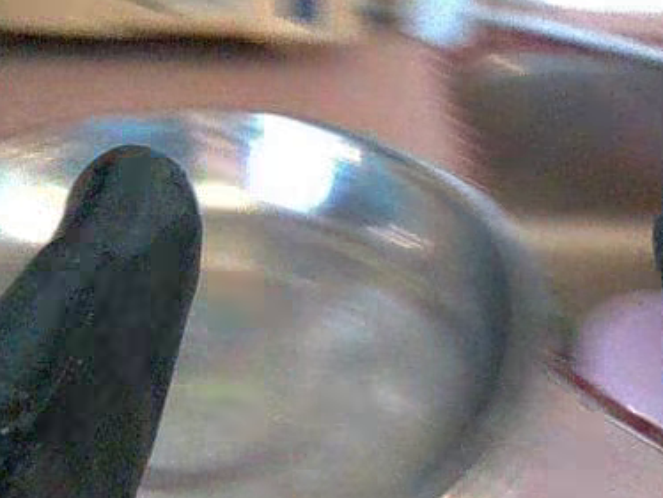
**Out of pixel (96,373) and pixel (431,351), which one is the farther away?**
I'd go with pixel (431,351).

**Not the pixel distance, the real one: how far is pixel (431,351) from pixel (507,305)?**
Estimated: 1.1 inches.

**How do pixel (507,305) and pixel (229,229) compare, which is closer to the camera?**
Pixel (507,305) is nearer.

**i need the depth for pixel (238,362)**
I'd say 8.2 inches.

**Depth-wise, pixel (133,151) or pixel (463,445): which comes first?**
Pixel (133,151) is closest.

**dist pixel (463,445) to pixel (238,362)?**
My estimate is 2.6 inches.

